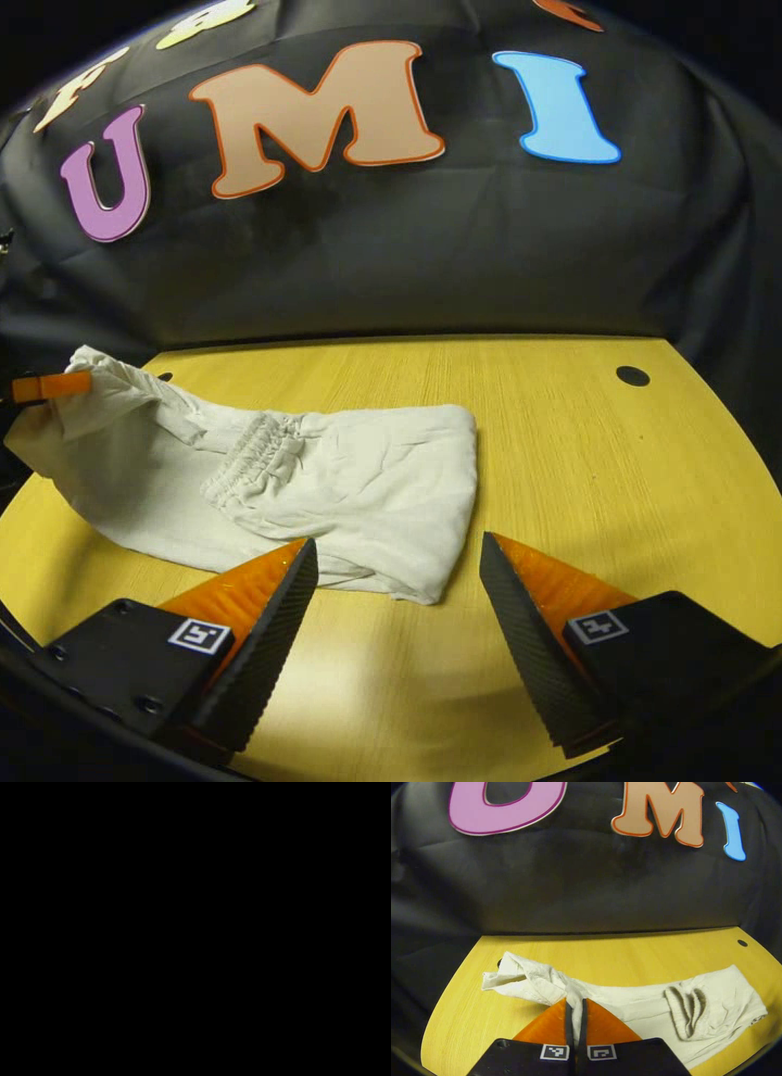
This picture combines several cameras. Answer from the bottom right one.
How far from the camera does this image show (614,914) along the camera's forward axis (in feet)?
1.46

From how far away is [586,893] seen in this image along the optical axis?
1.262 ft

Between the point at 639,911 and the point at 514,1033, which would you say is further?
the point at 639,911

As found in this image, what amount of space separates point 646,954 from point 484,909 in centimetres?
44.3

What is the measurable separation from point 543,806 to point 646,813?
218 mm

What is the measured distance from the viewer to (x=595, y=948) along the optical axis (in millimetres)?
446

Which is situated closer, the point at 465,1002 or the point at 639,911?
the point at 465,1002

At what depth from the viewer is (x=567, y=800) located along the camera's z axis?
226 millimetres

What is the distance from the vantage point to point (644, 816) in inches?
10.77

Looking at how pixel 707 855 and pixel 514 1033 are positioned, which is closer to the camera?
pixel 514 1033

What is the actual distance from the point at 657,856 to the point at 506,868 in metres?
0.35

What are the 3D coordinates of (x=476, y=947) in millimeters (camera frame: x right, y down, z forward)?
(-325, 64, 421)

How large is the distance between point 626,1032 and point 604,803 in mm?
388

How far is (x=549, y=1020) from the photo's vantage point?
0.318ft

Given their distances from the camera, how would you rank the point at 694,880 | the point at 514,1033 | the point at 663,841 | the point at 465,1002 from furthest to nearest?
the point at 694,880, the point at 663,841, the point at 465,1002, the point at 514,1033

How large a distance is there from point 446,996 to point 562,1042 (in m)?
0.36

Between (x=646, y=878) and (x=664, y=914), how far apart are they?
151mm

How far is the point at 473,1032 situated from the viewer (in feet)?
0.63

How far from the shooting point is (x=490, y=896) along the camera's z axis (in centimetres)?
34.4

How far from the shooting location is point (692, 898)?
442mm

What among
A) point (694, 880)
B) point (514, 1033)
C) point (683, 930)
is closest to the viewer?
point (514, 1033)

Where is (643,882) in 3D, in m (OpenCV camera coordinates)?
(0.145, -0.131, 0.391)

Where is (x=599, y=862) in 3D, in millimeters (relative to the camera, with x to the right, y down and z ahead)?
(30, -162, 337)
